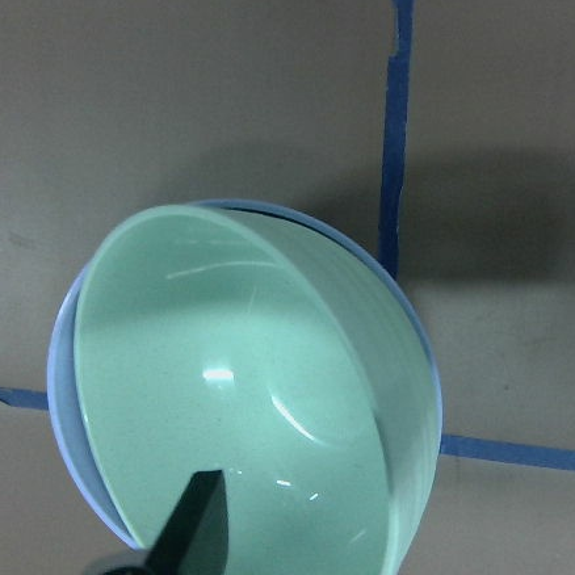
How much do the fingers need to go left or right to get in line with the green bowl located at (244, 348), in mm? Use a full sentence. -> Laterally, the green bowl located at (244, 348) lies away from the gripper tips by 68 millimeters to the left.
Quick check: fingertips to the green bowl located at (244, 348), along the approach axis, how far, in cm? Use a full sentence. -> Counting only the direction the gripper points, the green bowl located at (244, 348) is ahead of the jaw tips by 12.6 centimeters.
